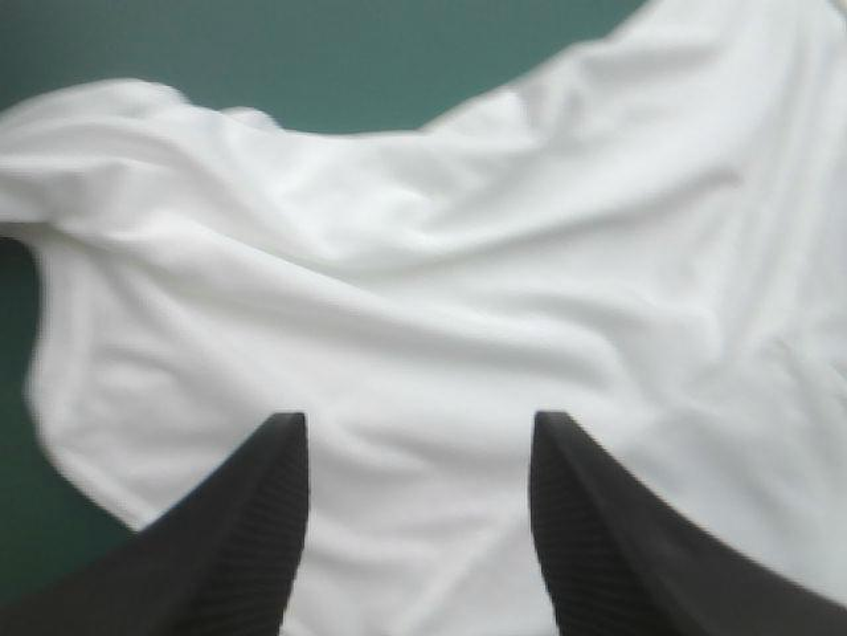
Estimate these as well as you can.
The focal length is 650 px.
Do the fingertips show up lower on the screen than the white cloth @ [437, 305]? yes
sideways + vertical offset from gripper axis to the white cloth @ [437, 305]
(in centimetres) right 1.0 / down 5.1
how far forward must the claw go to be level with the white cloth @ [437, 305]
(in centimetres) 19.7
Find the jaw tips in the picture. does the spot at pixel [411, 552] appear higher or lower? lower
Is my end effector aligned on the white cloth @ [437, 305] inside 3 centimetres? no
